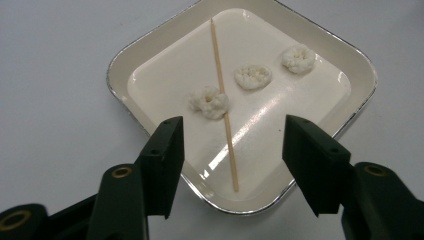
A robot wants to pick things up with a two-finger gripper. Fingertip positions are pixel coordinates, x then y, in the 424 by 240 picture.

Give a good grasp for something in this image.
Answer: [[269, 52], [326, 72]]

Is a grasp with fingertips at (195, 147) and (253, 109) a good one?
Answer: No

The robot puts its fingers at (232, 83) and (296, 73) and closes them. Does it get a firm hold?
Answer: No

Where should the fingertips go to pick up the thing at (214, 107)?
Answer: [[174, 110], [243, 101]]

